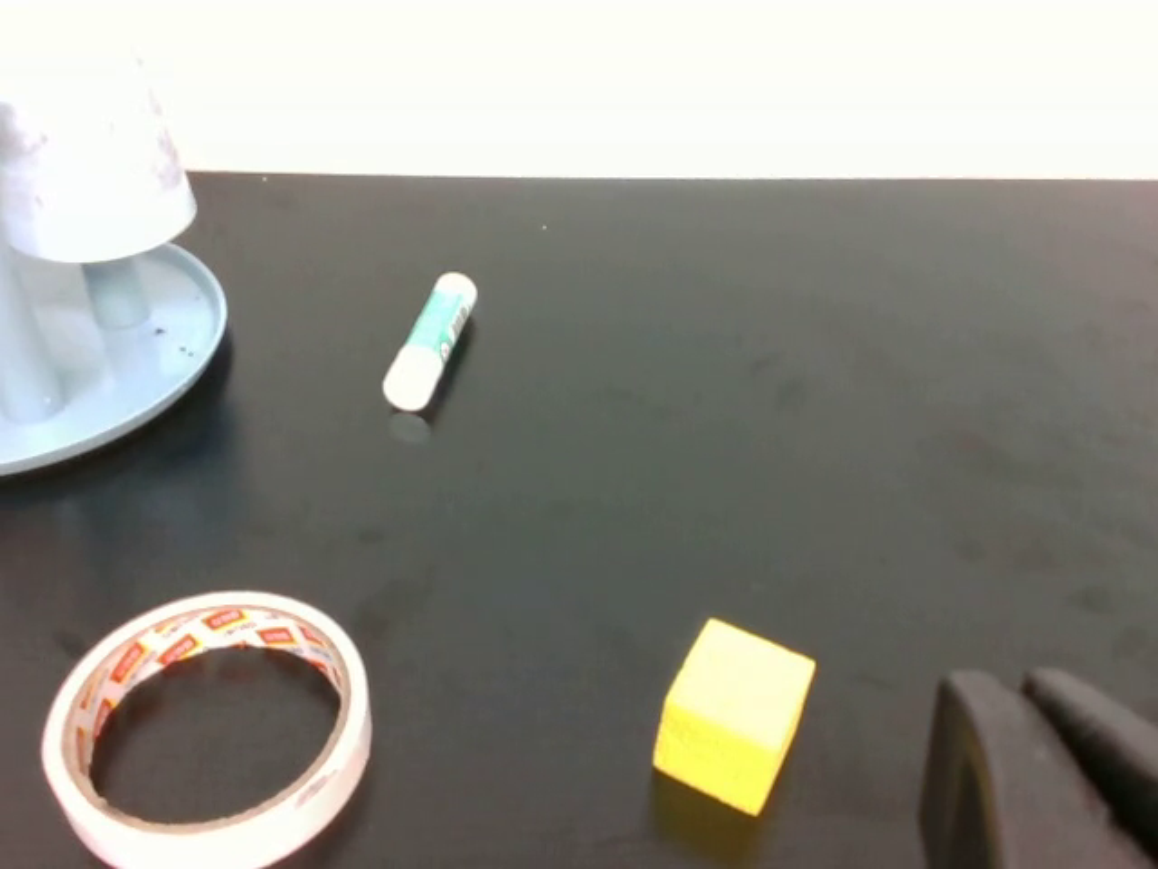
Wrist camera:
If the box drawn around the tape roll is expanded until it covers the small yellow block at (733, 705) too, which vertical edge of the box stays where it was, the right or left one?
Left.
If this photo were turned upside down, which would then appear higher in it: the small yellow block at (733, 705) or the tape roll?
The tape roll.
If I put my fingers on the left side of the tape roll, from the camera's view, are they between the tape roll and the small yellow block at (733, 705)?
No.
